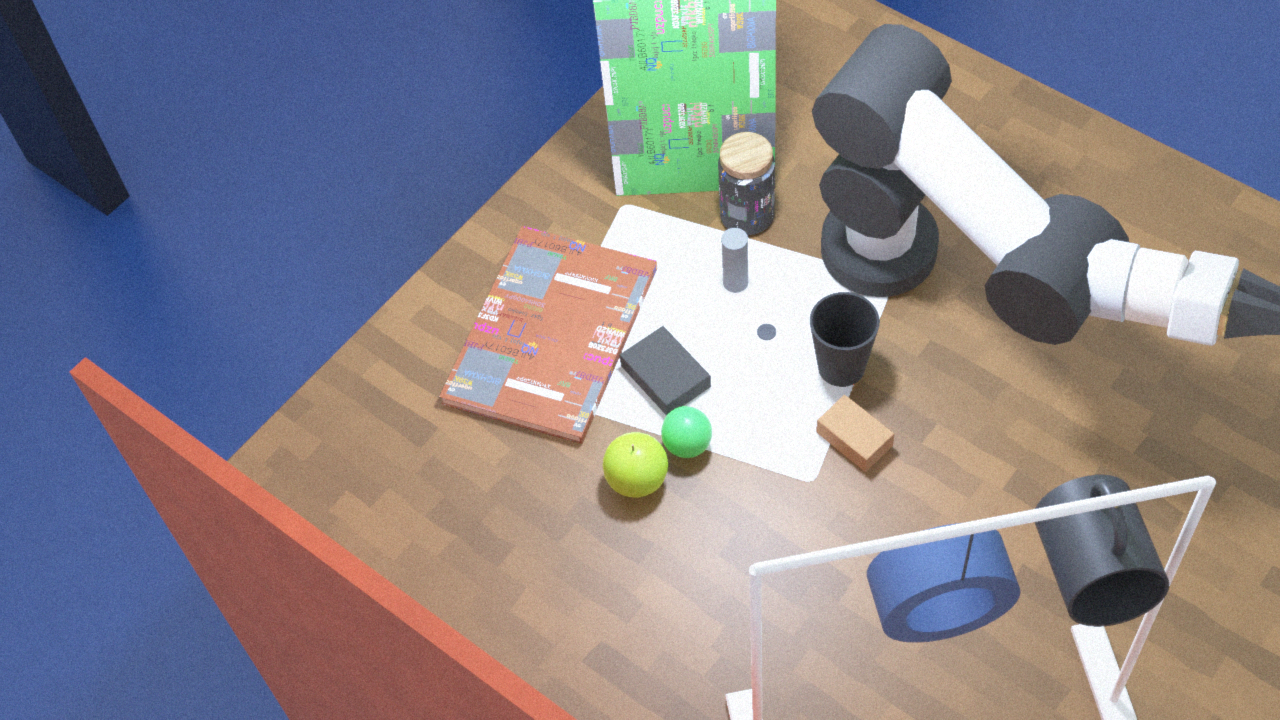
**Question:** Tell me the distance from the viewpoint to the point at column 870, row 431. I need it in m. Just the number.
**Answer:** 1.8

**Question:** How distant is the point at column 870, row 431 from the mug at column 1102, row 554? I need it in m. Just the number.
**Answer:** 0.5

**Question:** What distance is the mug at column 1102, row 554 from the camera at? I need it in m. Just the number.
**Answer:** 1.3

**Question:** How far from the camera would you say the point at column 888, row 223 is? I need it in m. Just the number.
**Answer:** 1.8

